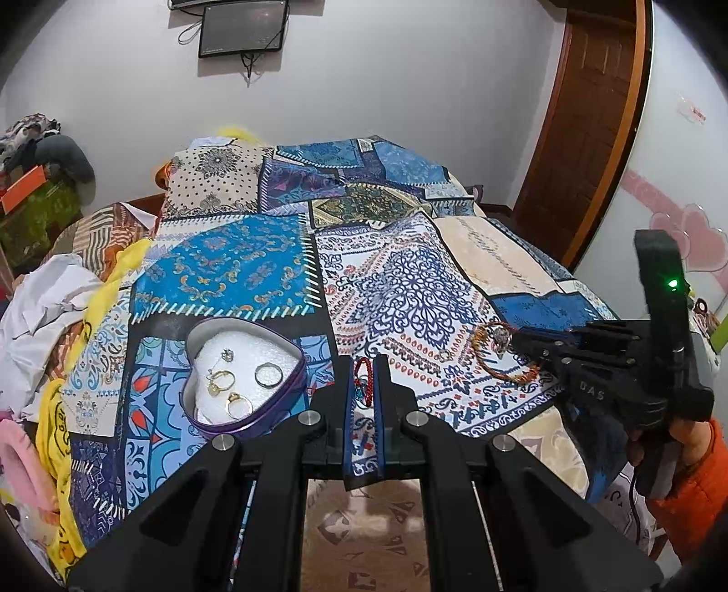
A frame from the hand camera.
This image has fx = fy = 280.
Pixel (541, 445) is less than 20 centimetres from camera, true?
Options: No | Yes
Yes
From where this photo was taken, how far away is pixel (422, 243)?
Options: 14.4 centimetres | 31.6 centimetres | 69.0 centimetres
31.6 centimetres
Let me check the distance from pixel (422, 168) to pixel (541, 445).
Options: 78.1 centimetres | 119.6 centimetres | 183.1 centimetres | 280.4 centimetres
78.1 centimetres
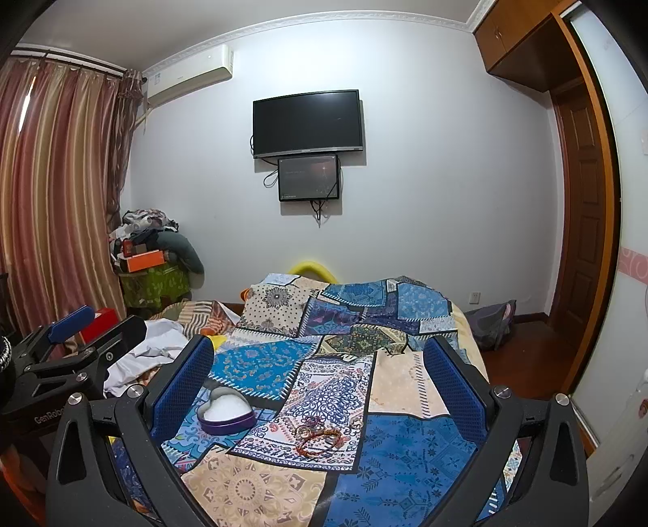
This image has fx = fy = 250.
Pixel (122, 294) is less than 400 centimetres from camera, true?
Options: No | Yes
Yes
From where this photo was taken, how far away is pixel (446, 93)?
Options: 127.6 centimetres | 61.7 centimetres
127.6 centimetres
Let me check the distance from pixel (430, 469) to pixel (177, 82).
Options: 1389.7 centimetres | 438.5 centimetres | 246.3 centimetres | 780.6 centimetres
246.3 centimetres
